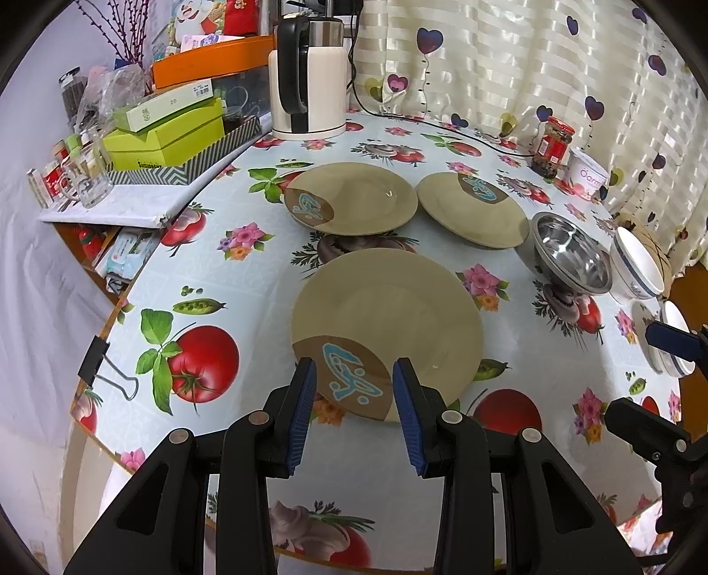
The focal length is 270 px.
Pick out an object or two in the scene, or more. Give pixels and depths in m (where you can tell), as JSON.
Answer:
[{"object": "white kettle", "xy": [310, 89], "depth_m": 0.345}, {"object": "steel bowl", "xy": [571, 261], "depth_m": 0.269}, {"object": "red-lidded jar", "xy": [551, 148], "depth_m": 0.379}, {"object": "yogurt tub", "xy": [589, 175]}, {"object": "round table", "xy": [248, 283], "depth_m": 0.234}, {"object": "blue band", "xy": [637, 270]}]

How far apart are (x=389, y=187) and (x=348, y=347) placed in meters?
0.208

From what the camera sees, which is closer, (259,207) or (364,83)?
(259,207)

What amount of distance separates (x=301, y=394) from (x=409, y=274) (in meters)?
0.170

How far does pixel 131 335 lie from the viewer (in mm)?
194

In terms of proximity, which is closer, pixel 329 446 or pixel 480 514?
pixel 480 514

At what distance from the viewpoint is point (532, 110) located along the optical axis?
1.331ft

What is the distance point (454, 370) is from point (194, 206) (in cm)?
34.5

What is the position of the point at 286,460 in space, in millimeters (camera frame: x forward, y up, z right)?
(65, -45, -18)

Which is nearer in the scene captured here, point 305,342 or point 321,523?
point 321,523

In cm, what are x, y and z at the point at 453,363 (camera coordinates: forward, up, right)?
(18.9, -4.9, 7.5)

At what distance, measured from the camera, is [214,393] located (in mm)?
175

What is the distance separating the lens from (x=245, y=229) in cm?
27.6

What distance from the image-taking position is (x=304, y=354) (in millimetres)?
185

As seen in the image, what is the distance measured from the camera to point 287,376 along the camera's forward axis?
188 mm

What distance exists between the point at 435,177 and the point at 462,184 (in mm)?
41

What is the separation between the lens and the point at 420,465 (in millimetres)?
67

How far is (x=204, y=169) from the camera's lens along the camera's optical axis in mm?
361
